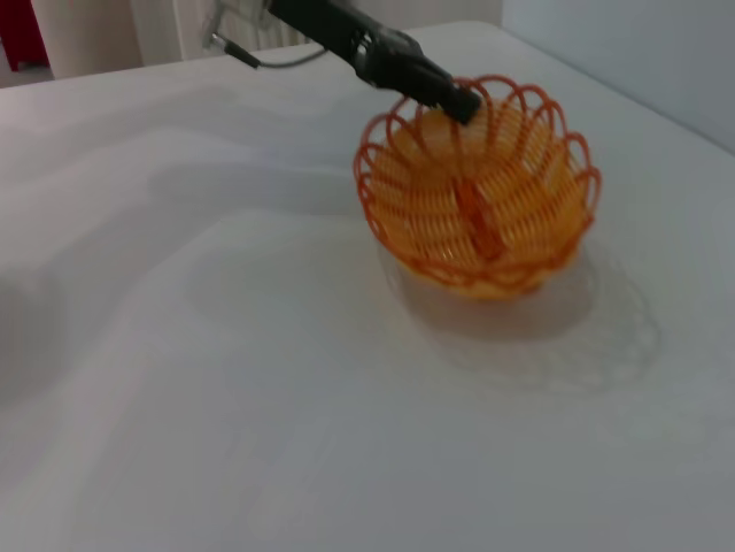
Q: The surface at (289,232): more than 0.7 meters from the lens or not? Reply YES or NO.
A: NO.
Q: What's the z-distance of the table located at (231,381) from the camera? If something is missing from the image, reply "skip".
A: Around 0.344 meters.
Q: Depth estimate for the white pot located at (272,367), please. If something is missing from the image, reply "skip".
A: skip
